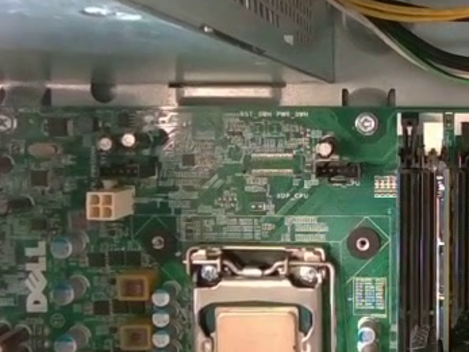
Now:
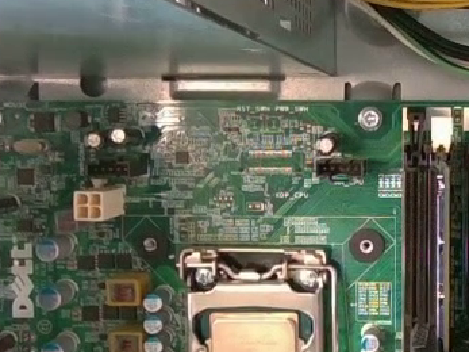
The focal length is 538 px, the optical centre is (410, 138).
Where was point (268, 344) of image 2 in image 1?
[270, 336]
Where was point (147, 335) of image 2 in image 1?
[156, 328]
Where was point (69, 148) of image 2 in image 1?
[81, 151]
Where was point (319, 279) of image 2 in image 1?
[318, 275]
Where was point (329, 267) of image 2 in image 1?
[327, 263]
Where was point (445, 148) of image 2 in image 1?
[436, 151]
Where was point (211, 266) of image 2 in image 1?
[216, 262]
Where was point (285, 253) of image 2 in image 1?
[286, 251]
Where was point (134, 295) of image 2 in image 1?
[143, 290]
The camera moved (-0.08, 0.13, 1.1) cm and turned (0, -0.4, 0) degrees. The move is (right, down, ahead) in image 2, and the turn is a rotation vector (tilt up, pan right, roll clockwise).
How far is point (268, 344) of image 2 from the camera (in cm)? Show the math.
Same point in image 1: (270, 336)
Lens distortion: small
Without the rotation = (270, 336) rotated by (0, 0.4, 0) degrees = (274, 336)
Shift in y = 336 − 344 = -8 px, too small to triangulate
Depth ≈ 17.9 cm
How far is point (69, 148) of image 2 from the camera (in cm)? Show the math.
Same point in image 1: (81, 151)
Lens distortion: small
Without the rotation = (81, 151) rotated by (0, 0.4, 0) degrees = (86, 151)
Shift in x = 86 − 69 = 17 px
Pixels from centre = 86 − 410 = -324 px
Depth = (focal length × move right − pixels from centre × move ahead) ÷ shift = (538 × (-0.08) − (-324) × 1.1) ÷ 17 = (-43.04 − (-356.4)) ÷ 17 = 313.36 ÷ 17 = 18.4 cm
